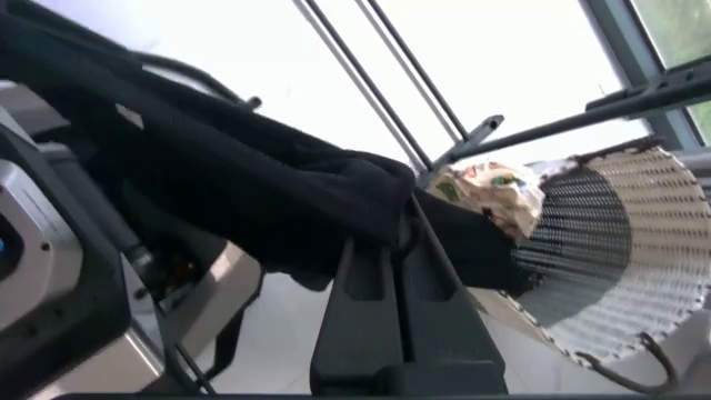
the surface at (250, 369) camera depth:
84.3cm
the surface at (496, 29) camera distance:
104.1cm
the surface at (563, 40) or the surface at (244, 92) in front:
The surface at (244, 92)
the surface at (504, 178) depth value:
49.9cm
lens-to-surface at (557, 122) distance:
64.1cm
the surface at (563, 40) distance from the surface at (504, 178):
88.5cm
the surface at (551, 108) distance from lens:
109.6cm
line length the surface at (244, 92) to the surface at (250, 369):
64.8cm
